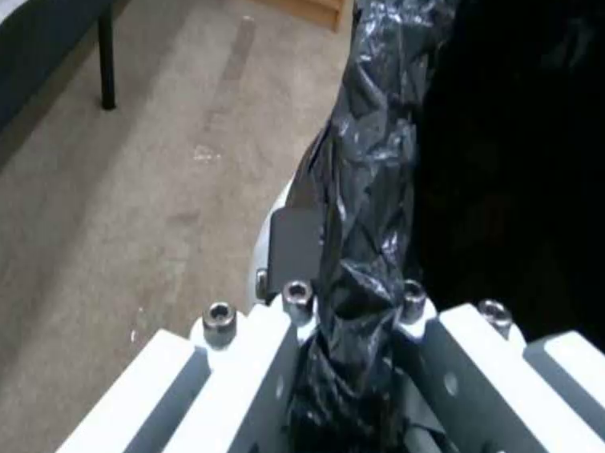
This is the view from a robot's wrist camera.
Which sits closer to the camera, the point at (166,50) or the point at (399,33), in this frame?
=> The point at (399,33) is closer to the camera.
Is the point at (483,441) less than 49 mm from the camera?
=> no
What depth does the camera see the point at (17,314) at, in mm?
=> The point at (17,314) sits about 503 mm away.
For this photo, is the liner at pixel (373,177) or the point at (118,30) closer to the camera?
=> The liner at pixel (373,177) is closer to the camera.
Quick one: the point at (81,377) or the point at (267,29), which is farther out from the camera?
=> Farther: the point at (267,29)
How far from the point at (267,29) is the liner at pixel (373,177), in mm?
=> Around 1153 mm.
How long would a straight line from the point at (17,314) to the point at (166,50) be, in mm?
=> My estimate is 614 mm.
